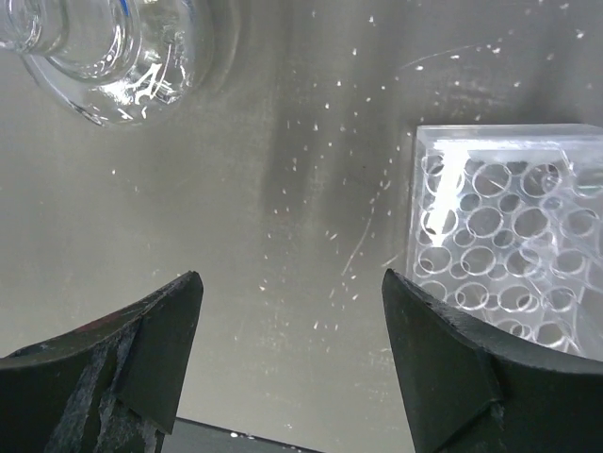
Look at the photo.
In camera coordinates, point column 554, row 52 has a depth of 16.0 cm.
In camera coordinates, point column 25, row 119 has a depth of 21.1 cm.
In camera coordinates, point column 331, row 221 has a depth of 20.6 cm.
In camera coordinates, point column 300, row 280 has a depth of 22.4 cm.
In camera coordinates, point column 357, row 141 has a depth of 18.7 cm.
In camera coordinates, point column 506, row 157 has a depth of 16.0 cm.
